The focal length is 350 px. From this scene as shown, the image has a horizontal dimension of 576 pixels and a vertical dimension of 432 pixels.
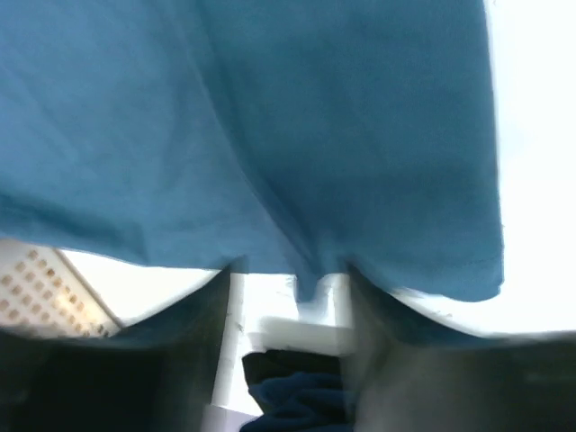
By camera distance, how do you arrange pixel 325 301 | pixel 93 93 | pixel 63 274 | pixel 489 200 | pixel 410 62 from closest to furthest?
pixel 410 62 → pixel 489 200 → pixel 93 93 → pixel 325 301 → pixel 63 274

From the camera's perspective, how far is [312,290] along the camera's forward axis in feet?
0.737

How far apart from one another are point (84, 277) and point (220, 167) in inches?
8.66

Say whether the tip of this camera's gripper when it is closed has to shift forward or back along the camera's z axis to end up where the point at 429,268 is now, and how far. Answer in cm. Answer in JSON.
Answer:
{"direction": "forward", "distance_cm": 2.7}

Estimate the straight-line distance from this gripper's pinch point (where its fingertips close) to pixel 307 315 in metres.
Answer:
0.107

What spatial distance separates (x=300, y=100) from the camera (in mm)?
148

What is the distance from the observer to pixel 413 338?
64 millimetres

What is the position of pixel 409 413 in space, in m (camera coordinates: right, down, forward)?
(0.023, 0.038, 0.068)

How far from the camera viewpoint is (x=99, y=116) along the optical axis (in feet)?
0.629

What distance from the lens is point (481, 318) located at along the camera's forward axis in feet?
0.634

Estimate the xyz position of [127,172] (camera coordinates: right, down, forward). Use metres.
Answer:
(-0.100, -0.027, 0.212)

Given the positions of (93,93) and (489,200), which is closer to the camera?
(489,200)

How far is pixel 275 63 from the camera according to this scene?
0.466 feet

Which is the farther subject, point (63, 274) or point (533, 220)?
point (63, 274)

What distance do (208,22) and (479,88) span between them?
4.17 inches

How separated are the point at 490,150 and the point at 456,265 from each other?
2.38 inches

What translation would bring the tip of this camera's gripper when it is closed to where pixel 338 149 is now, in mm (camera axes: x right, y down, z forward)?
(22, -49, 7)

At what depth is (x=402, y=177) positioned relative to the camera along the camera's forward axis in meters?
0.153

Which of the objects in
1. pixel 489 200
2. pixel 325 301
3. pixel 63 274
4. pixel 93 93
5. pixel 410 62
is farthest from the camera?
pixel 63 274

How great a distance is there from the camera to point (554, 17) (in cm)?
10.6

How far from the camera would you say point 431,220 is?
16.0 cm

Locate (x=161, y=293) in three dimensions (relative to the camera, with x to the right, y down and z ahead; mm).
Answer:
(-110, 64, 294)

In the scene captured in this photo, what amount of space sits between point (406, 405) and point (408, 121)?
0.346 ft

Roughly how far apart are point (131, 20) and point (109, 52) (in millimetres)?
23

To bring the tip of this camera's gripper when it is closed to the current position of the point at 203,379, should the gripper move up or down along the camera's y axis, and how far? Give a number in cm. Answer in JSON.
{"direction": "down", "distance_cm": 2.3}

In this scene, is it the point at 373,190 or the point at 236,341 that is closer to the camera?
the point at 373,190

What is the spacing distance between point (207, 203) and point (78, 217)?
0.112 meters
